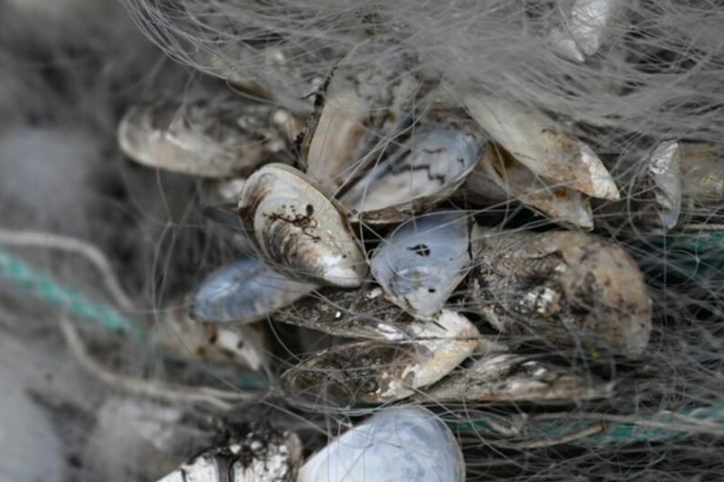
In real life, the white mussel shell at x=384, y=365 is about 0.022 meters long.
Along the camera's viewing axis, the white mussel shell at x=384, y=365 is 0.181 meters out.
